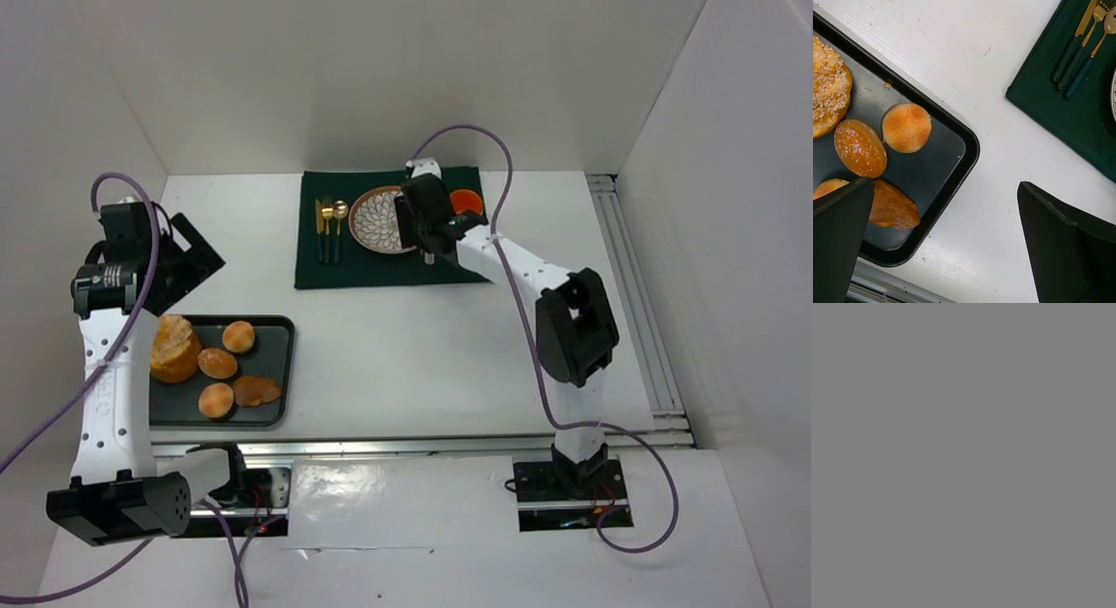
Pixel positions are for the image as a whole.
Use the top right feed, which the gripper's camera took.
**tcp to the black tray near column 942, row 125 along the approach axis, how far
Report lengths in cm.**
20.9 cm

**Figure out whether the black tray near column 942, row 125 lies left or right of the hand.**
Left

